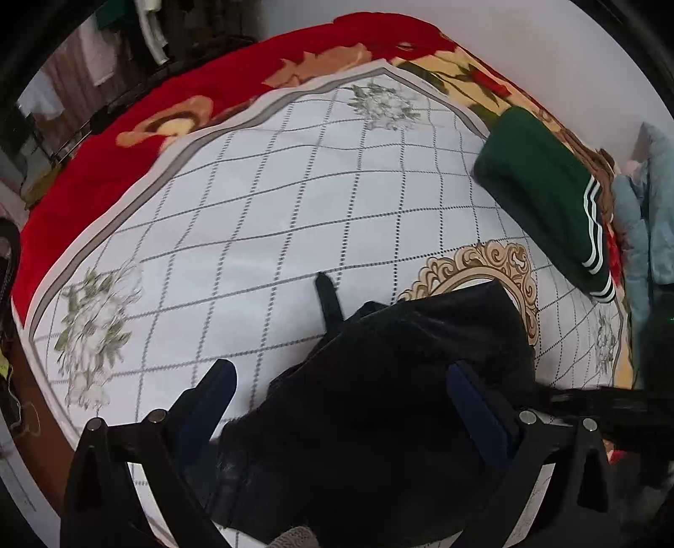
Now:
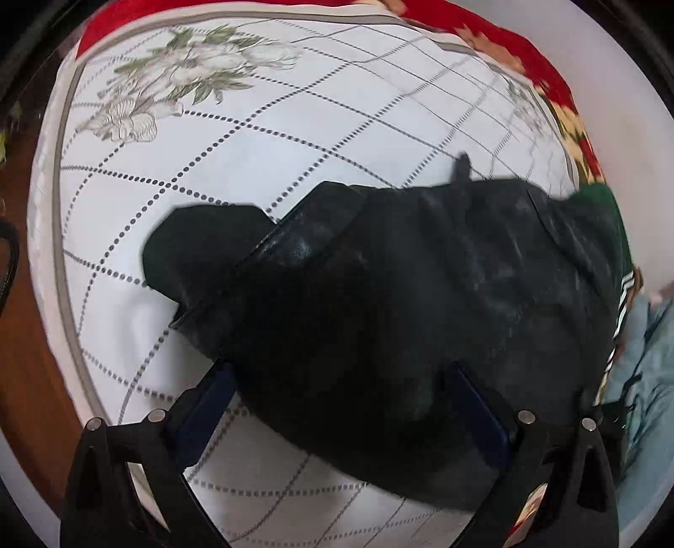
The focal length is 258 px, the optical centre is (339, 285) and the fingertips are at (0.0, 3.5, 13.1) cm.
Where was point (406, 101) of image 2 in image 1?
[232, 248]
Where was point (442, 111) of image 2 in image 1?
[270, 224]
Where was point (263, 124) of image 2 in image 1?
[153, 363]
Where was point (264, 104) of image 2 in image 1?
[145, 343]
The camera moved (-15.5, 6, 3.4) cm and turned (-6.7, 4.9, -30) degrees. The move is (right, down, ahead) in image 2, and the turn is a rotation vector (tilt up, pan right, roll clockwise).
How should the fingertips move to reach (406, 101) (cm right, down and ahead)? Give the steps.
In image 1: (232, 248)
Lens distortion: too large to triangulate
Estimated depth ≈ 19.5 cm
Right of the camera ≈ 6.5 cm
Down from the camera ≈ -17.7 cm
Offset = (right, down, depth) - fingertips = (6.5, -17.7, 19.5) - (0.0, 3.5, 13.1) = (6.5, -21.2, 6.4) cm
Between the fingers? no
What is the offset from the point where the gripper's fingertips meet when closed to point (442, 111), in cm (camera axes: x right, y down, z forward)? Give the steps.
In image 1: (270, 224)
Lens distortion: too large to triangulate
Estimated depth ≈ 21.3 cm
Right of the camera ≈ 11.0 cm
Down from the camera ≈ -18.5 cm
Offset = (right, down, depth) - fingertips = (11.0, -18.5, 21.3) - (0.0, 3.5, 13.1) = (11.0, -22.0, 8.2) cm
Between the fingers? no
